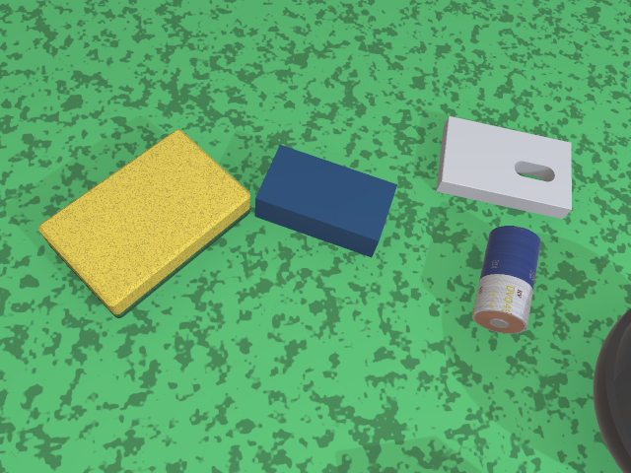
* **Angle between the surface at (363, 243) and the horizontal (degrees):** 90
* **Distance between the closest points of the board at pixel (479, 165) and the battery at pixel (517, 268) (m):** 0.033
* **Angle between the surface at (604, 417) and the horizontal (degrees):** 78
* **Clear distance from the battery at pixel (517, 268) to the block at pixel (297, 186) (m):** 0.068
